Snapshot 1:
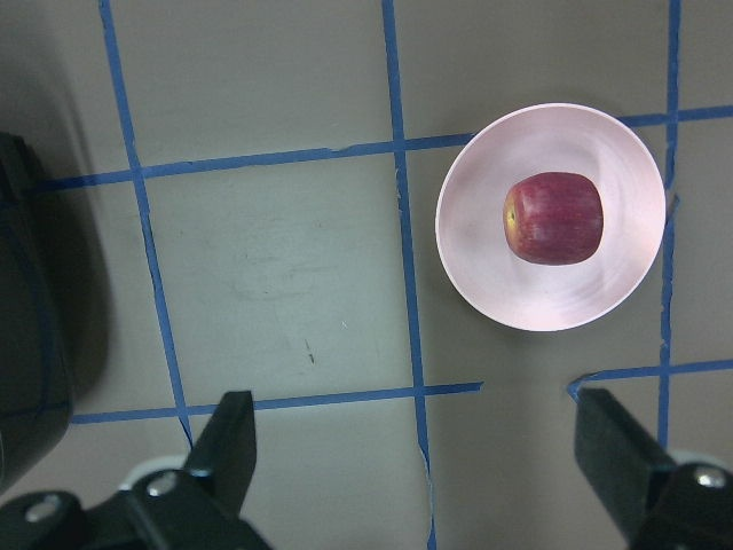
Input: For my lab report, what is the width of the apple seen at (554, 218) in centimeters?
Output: About 7.5 centimetres
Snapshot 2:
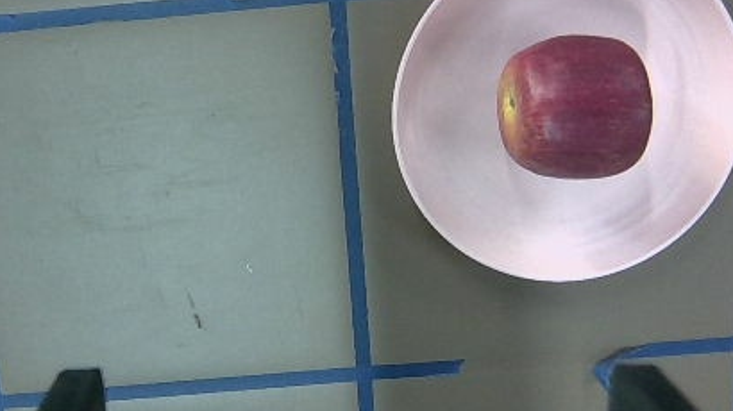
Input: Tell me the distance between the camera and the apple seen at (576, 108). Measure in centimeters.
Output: About 41.0 centimetres
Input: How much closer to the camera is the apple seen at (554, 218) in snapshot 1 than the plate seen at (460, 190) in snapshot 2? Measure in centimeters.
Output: 8.2 centimetres
